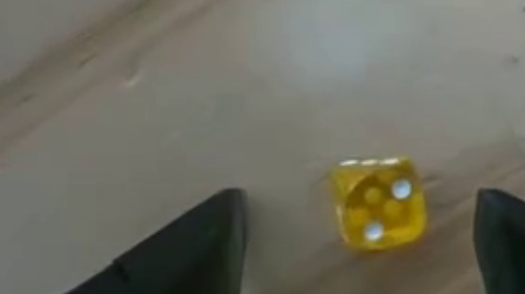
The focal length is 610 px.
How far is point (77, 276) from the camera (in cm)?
10.4
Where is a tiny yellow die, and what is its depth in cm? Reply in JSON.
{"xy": [376, 185], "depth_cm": 10.6}
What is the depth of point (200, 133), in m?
0.106
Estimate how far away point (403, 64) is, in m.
0.111
